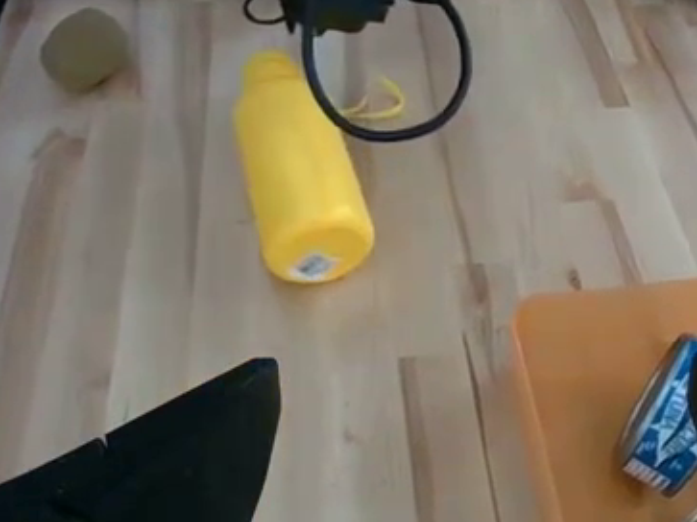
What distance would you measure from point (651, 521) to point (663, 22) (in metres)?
0.460

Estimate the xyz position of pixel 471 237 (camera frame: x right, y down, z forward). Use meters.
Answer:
(0.089, -0.017, 0.442)

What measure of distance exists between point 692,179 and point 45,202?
0.485 meters

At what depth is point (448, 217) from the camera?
1.486 ft

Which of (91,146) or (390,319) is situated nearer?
(390,319)

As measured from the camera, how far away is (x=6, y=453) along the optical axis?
384mm

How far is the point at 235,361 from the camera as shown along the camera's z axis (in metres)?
0.404

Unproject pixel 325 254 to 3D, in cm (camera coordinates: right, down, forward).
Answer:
(-1.3, -0.4, 40.3)

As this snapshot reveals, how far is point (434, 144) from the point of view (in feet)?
1.618

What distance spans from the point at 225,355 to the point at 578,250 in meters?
0.250

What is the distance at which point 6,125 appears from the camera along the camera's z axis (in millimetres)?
532

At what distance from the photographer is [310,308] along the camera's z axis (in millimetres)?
421

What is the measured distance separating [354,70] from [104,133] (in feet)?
0.676

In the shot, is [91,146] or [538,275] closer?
[538,275]

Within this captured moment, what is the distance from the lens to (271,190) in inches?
15.78

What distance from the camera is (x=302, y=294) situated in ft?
1.402

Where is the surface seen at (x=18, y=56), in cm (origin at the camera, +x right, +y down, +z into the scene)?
(-27.6, -17.3, 57.8)

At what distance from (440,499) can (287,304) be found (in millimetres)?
161

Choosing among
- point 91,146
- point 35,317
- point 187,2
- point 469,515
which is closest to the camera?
point 469,515

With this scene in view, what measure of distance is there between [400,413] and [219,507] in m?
0.299

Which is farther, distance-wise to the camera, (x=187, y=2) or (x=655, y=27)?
(x=187, y=2)

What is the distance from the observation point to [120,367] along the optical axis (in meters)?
0.409

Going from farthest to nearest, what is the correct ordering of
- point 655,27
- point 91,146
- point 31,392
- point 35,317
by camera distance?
point 655,27 > point 91,146 > point 35,317 > point 31,392
